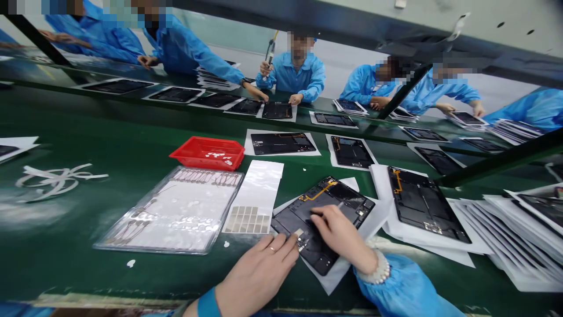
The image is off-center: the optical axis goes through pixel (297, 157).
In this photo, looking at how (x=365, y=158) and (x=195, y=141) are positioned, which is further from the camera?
(x=365, y=158)

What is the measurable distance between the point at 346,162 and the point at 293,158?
20.7 centimetres

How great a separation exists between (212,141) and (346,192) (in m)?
0.428

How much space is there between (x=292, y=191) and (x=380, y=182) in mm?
272

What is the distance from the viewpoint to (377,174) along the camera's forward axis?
17.61 inches

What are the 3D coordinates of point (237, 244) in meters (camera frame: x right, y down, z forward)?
(-0.116, 0.222, 0.263)

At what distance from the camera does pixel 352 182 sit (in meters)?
0.411

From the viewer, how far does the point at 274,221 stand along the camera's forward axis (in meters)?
0.303

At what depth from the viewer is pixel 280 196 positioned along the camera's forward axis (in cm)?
35.4

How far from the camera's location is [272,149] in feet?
1.680

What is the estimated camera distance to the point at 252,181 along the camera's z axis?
0.362 m

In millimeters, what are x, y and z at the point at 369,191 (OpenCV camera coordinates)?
(240, 150, 455)

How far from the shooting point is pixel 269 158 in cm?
46.4

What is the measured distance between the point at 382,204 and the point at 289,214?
9.77 inches

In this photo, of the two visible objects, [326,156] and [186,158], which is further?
[326,156]

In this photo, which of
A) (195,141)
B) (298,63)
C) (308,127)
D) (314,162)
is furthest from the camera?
(298,63)

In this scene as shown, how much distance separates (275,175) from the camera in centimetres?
38.6

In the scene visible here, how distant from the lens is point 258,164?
0.398 meters

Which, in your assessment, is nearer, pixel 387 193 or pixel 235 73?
pixel 387 193

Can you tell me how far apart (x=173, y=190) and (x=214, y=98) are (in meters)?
0.740

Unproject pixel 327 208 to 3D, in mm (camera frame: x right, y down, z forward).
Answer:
(65, 145, 290)

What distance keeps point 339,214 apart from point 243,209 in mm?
205

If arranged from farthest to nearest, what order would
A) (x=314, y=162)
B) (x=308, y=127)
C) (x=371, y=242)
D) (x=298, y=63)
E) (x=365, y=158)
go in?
(x=298, y=63), (x=308, y=127), (x=365, y=158), (x=314, y=162), (x=371, y=242)
